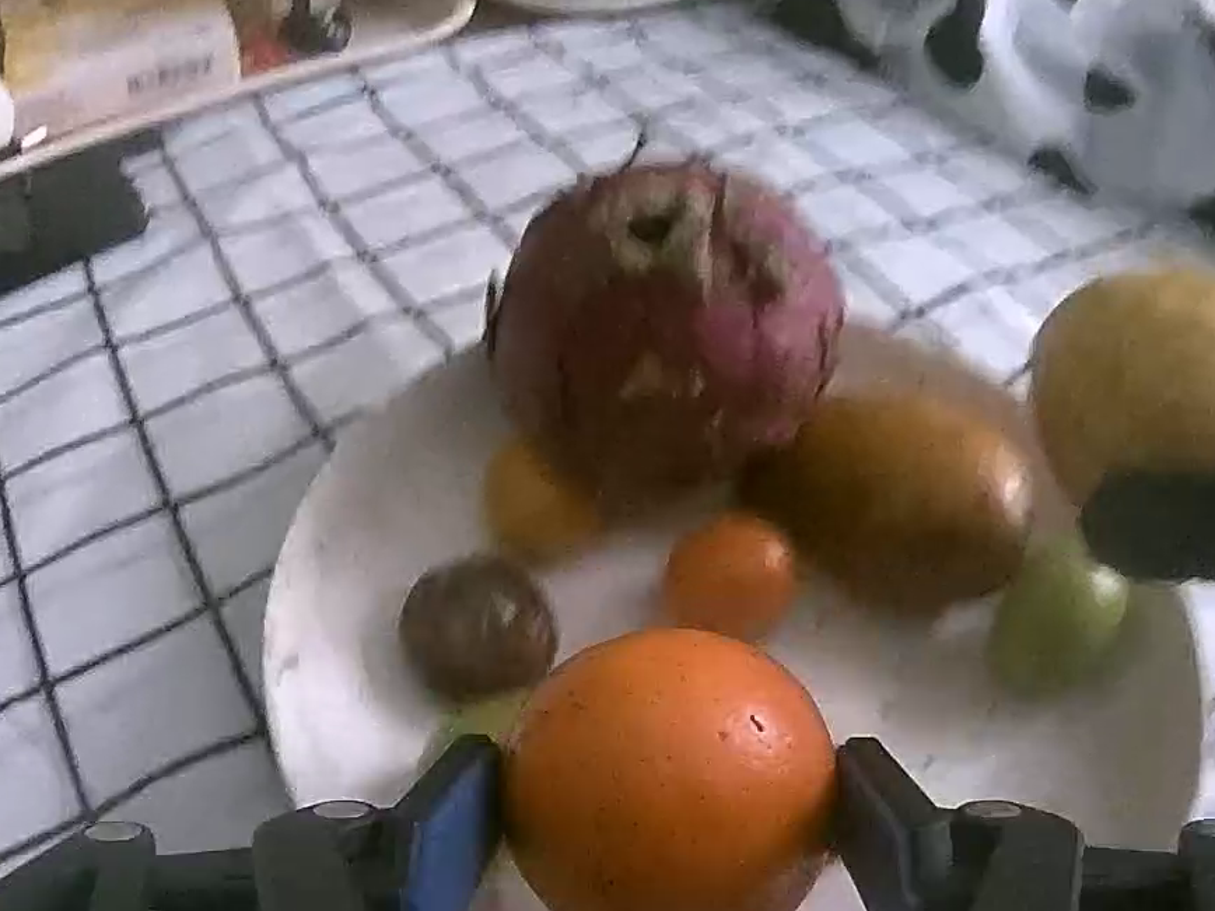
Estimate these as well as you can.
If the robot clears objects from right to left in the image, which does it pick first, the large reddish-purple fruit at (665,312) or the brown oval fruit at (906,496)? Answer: the brown oval fruit
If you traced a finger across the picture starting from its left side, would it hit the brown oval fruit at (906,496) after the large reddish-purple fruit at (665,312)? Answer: yes
